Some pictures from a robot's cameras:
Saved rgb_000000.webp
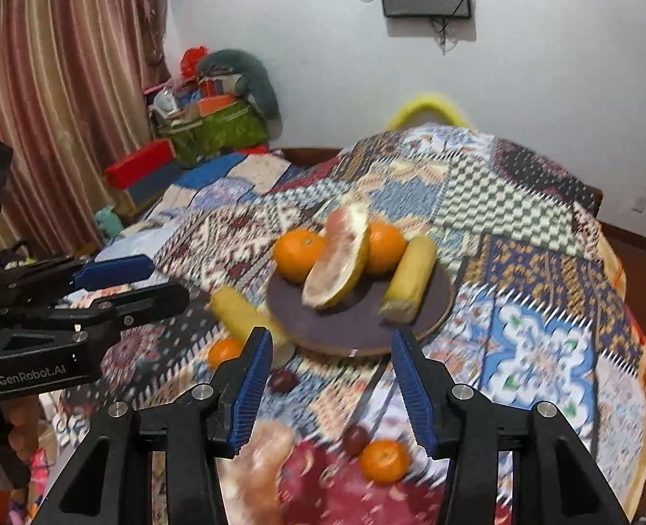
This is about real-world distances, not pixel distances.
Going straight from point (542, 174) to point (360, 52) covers 114.8 centimeters.
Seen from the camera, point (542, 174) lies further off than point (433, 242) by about 14.7 centimeters.
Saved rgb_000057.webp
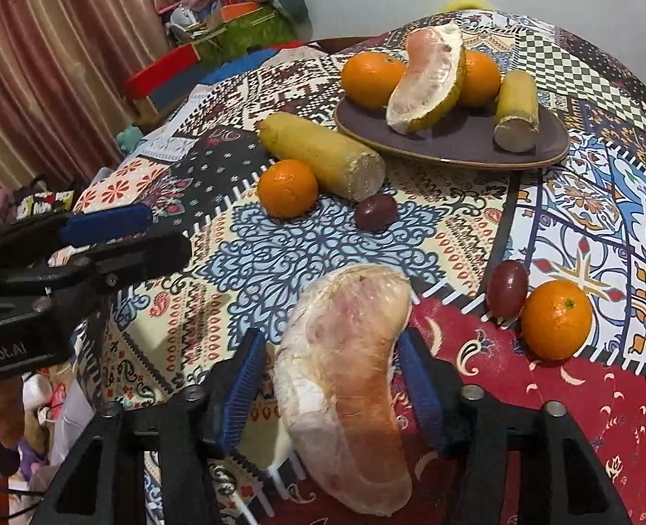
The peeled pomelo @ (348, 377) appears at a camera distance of 9.7 centimeters.
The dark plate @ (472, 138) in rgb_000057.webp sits 18.8 centimeters from the camera.
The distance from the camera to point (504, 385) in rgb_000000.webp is 19.3 centimeters.
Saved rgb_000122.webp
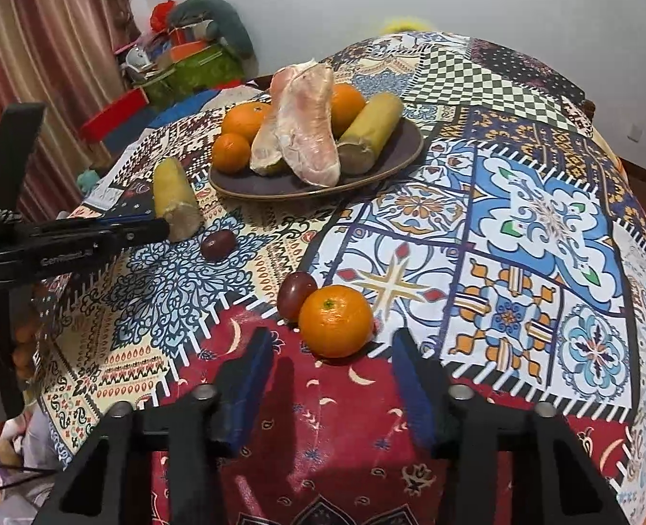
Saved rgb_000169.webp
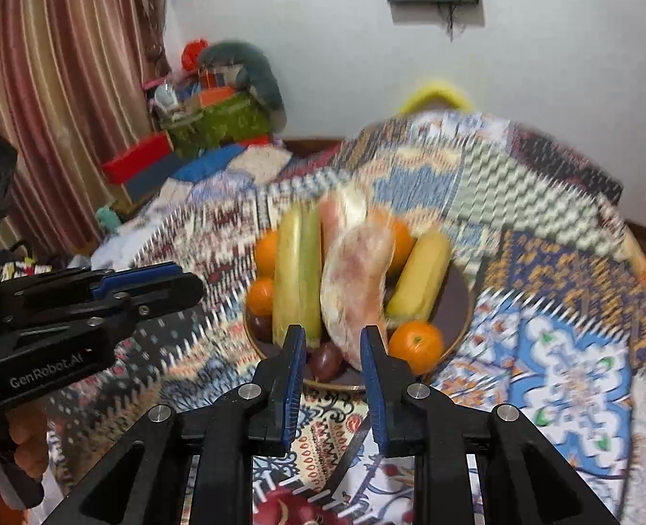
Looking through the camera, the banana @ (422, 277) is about 21.8 centimeters away.
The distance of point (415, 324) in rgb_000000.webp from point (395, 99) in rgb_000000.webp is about 136.3 centimeters.
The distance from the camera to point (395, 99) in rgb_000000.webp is 127.5 centimeters.
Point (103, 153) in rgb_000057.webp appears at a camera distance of 128.7 centimeters.
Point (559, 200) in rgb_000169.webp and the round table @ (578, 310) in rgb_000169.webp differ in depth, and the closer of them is the round table @ (578, 310) in rgb_000169.webp.
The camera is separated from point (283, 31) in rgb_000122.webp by 122.4 centimeters.
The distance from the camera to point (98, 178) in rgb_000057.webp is 65.0 centimeters.
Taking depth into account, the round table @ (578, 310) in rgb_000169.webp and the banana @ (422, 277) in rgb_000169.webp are 15.9 centimeters apart.
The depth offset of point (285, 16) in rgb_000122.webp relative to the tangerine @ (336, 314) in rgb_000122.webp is 102.0 centimeters.
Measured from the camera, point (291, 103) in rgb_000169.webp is 152.7 centimeters away.
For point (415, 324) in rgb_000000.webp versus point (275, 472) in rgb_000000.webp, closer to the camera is point (275, 472) in rgb_000000.webp.
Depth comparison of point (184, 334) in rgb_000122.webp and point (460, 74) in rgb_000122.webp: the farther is point (460, 74) in rgb_000122.webp.
